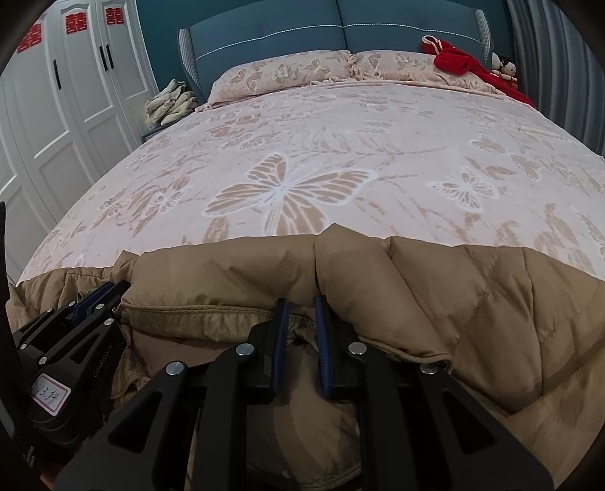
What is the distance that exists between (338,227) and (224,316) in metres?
0.073

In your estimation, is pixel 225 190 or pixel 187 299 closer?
pixel 187 299

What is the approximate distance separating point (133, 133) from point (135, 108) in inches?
7.58

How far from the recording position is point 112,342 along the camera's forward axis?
8.0 cm

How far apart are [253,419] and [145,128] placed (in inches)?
71.98

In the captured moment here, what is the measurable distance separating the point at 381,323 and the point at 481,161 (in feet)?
0.812

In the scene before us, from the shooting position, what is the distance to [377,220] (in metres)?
0.156

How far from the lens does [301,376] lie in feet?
0.305

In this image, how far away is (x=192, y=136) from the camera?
0.487m

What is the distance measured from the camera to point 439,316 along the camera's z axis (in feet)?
0.265

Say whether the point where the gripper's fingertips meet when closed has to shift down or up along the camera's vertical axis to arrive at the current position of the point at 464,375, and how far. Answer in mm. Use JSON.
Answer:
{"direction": "down", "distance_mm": 20}

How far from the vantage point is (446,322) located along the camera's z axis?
0.079 metres

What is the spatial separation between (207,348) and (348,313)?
0.076m

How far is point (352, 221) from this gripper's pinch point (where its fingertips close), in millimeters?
70

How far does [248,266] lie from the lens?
11.1cm

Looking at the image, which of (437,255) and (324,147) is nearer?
(437,255)

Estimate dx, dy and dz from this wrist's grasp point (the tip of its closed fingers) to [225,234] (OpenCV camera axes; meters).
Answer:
(-0.061, -0.045, 0.047)

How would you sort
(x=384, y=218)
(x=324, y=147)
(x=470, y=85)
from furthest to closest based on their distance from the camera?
(x=470, y=85) → (x=324, y=147) → (x=384, y=218)

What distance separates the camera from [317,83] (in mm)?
749

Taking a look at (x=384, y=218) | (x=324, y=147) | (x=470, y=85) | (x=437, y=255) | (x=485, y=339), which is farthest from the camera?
(x=470, y=85)

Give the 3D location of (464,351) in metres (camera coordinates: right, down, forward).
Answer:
(0.071, 0.046, 0.075)

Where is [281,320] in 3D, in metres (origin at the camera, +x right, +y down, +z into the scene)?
(-0.009, 0.031, 0.094)

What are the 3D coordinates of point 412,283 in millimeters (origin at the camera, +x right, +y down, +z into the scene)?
(48, 17, 93)

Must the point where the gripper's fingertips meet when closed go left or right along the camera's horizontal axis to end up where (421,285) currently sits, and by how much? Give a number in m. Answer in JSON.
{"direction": "right", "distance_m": 0.050}

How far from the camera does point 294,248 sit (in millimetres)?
114

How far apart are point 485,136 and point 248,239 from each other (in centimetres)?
38.5
